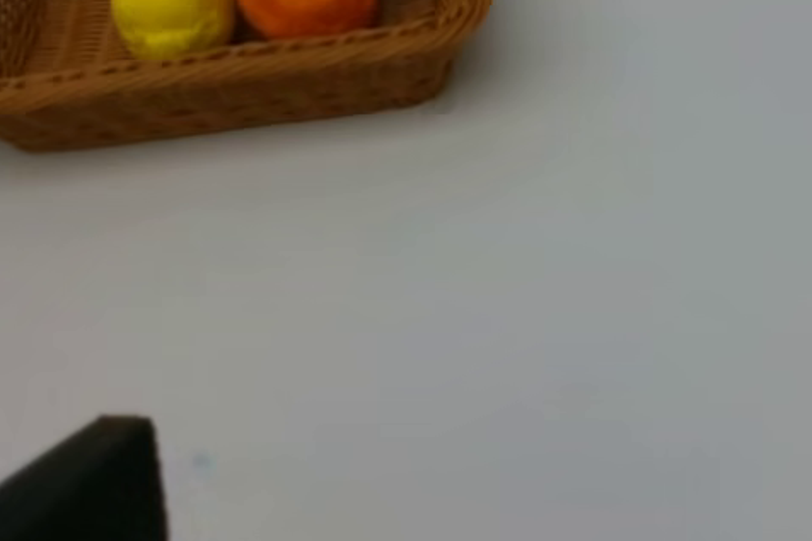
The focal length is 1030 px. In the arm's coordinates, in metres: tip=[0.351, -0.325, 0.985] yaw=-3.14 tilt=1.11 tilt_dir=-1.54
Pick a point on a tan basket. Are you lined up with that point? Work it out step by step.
Tan basket: at (222, 94)
Where the gripper would land if lowered vertically: below the image
Offset right in the image: about -0.174 m
Offset up in the image: about 0.322 m
Image right, in the arm's axes = (cos(yaw), sin(yaw)) = (cos(-3.14), sin(-3.14)) = (-1.000, -0.002)
Image up, in the arm's axes = (-sin(yaw), cos(yaw)) = (0.002, -1.000)
Move = offset right * image right + offset up * image up = -0.174 * (-1.000, -0.002) + 0.322 * (0.002, -1.000) = (0.175, -0.322) m
Target = tip + move = (0.351, -0.325) + (0.175, -0.322) = (0.526, -0.647) m
Distance to move = sqrt(0.175^2 + (-0.322)^2) = 0.366 m
Lined up (within 0.02 m)? 0.366 >= 0.02, so no
